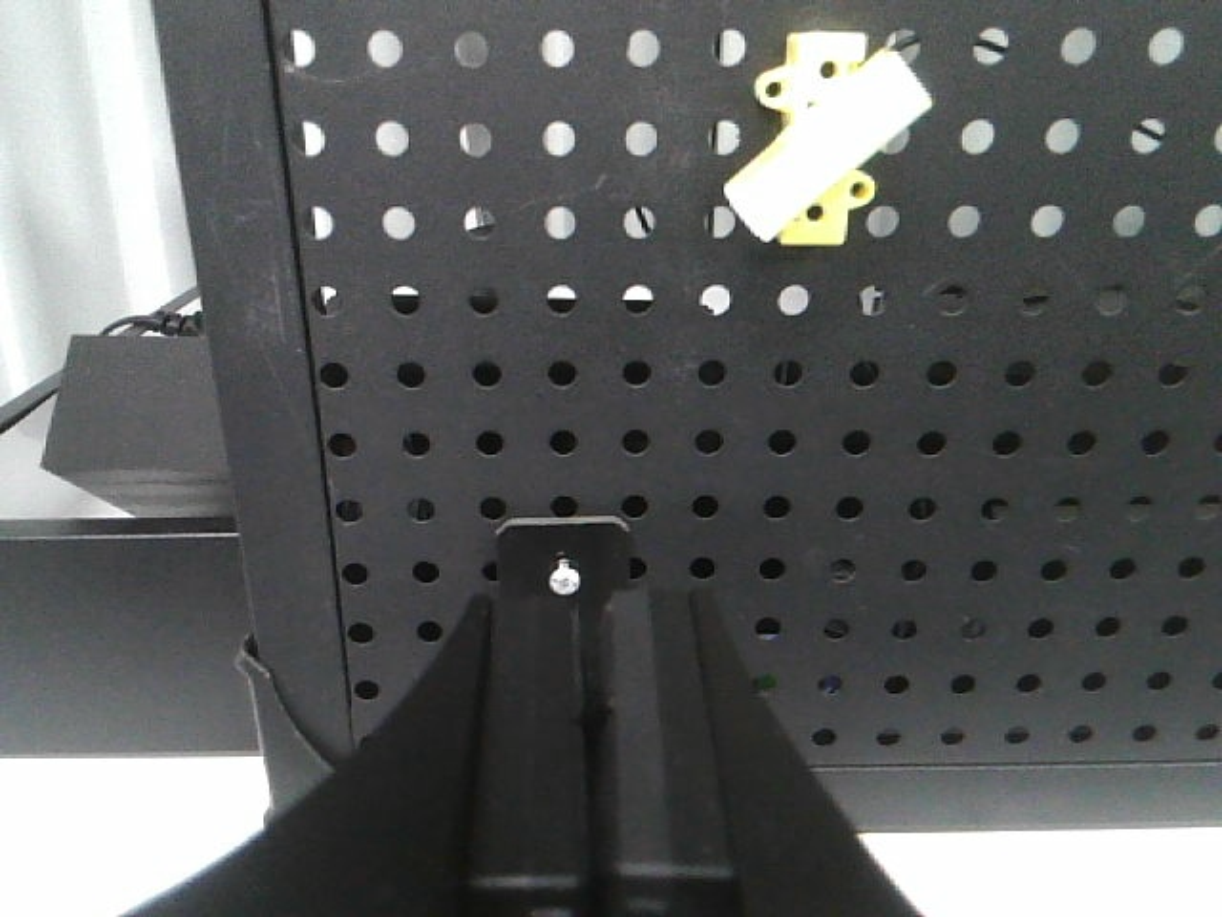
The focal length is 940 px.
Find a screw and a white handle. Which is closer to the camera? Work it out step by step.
Screw: pixel (564, 581), depth ≈ 21.0 cm
White handle: pixel (827, 144), depth ≈ 16.4 cm
Comparison: 16.4 < 21.0
Closer: white handle
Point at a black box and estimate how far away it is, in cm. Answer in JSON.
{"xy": [134, 419], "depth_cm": 25.3}
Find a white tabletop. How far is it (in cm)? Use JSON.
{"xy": [1070, 872], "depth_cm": 23.5}
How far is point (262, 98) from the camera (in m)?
0.175
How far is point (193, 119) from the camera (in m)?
0.176
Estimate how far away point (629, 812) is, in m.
0.074
